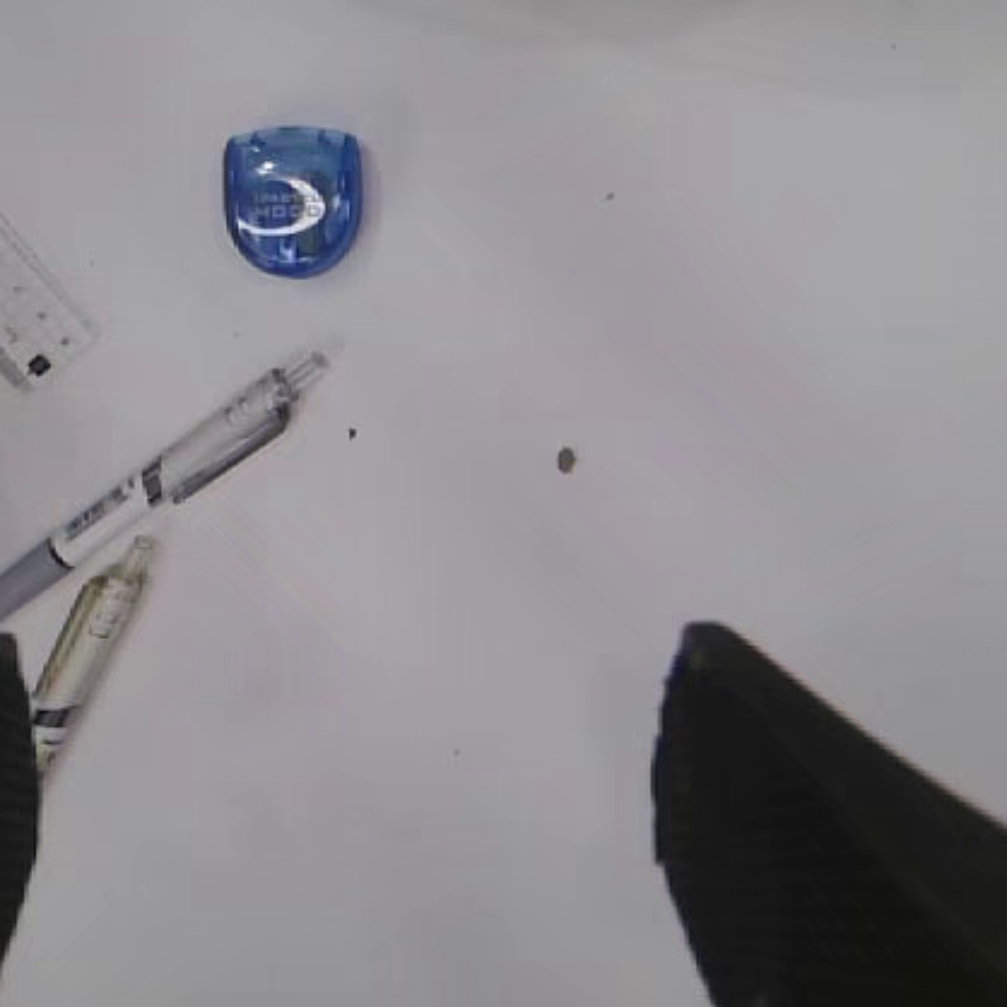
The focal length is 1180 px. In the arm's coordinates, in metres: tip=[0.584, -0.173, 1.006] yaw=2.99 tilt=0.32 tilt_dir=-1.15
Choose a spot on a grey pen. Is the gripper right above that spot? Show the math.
Grey pen: pixel (256, 417)
Spot straight below the gripper: (457, 386)
Error right in the picture ≈ -0.056 m
Error up in the picture ≈ -0.009 m
Picture right, in the arm's axes = (cos(yaw), sin(yaw)) = (cos(2.99), sin(2.99)) = (-0.989, 0.151)
Picture up, in the arm's axes = (-sin(yaw), cos(yaw)) = (-0.151, -0.989)
Move = error right * picture right + error up * picture up = -0.056 * (-0.989, 0.151) + (-0.009) * (-0.151, -0.989) = (0.057, 0.000) m
Target = tip + move = (0.584, -0.173) + (0.057, 0.000) = (0.641, -0.173) m
Length of the move = sqrt(0.057^2 + 0.000^2) = 0.057 m
Lined up (within 0.02 m)? 0.057 >= 0.02, so no
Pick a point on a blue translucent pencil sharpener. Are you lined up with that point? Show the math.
Blue translucent pencil sharpener: pixel (292, 177)
Spot straight below the gripper: (457, 386)
Error right in the picture ≈ -0.044 m
Error up in the picture ≈ 0.058 m
Picture right, in the arm's axes = (cos(yaw), sin(yaw)) = (cos(2.99), sin(2.99)) = (-0.989, 0.151)
Picture up, in the arm's axes = (-sin(yaw), cos(yaw)) = (-0.151, -0.989)
Move = error right * picture right + error up * picture up = -0.044 * (-0.989, 0.151) + 0.058 * (-0.151, -0.989) = (0.035, -0.064) m
Target = tip + move = (0.584, -0.173) + (0.035, -0.064) = (0.619, -0.237) m
Length of the move = sqrt(0.035^2 + (-0.064)^2) = 0.073 m
Lined up (within 0.02 m)? 0.073 >= 0.02, so no
